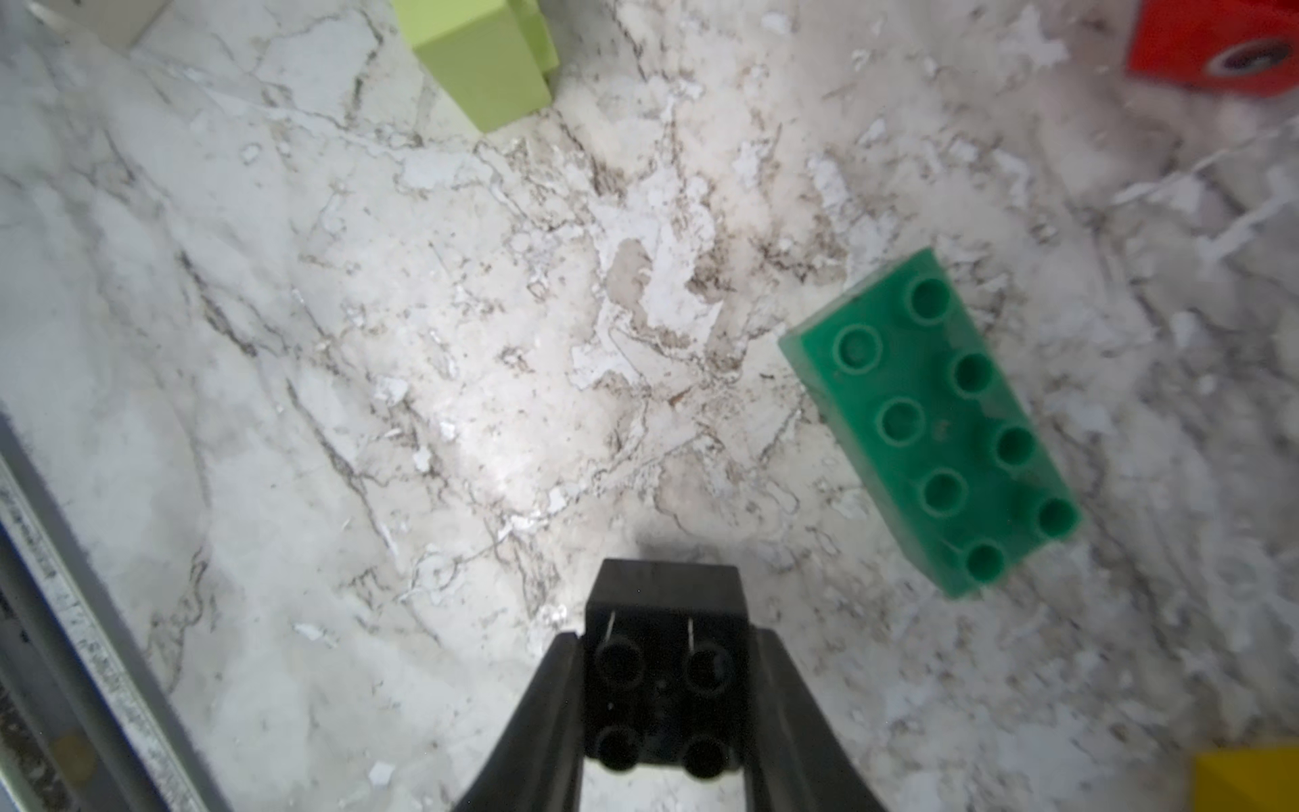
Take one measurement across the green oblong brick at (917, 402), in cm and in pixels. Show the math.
Real span ≈ 6.4 cm
Endpoints: (850, 291), (1015, 562)
Apparent span = √((1015 - 850)² + (562 - 291)²) = 317 px
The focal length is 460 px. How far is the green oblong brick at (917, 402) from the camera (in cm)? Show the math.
Distance = focal length × real span / apparent span = 460 × 6.4 / 317 = 9.3 cm
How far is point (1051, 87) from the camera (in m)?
0.105
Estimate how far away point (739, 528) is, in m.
0.117
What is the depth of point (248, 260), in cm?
11.6
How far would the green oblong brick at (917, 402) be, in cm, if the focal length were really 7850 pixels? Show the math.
Distance = focal length × real span / apparent span = 7850 × 6.4 / 317 = 158.5 cm
